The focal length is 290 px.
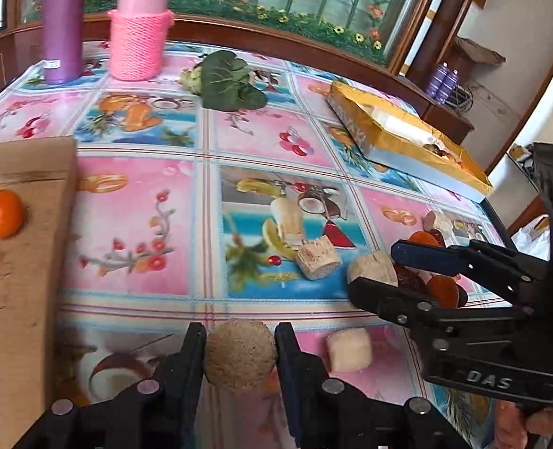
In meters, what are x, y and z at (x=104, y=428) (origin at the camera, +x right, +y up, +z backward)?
(-0.045, -0.054, -0.053)

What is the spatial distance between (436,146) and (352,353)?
18.45 inches

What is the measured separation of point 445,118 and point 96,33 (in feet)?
5.617

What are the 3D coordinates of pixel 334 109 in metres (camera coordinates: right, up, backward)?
(0.096, 0.183, -0.432)

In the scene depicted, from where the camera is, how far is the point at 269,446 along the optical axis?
11.5cm

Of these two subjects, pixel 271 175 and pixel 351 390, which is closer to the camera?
pixel 351 390

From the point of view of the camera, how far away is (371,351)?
161 millimetres

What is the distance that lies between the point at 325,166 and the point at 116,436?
0.294 meters

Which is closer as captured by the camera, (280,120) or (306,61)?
(280,120)

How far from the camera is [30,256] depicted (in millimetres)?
131

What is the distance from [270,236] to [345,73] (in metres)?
1.304

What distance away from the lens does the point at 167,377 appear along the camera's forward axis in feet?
0.252

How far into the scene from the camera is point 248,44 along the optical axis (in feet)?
3.468

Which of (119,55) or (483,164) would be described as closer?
(119,55)

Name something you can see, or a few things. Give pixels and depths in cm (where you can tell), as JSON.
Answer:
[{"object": "pink knitted sleeve", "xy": [141, 17], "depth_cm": 26.4}, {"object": "patterned tablecloth", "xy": [143, 220], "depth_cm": 18.4}, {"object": "purple tumbler", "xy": [63, 12]}]

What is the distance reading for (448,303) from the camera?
194mm

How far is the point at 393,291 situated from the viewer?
13.9cm

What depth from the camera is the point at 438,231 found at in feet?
0.898
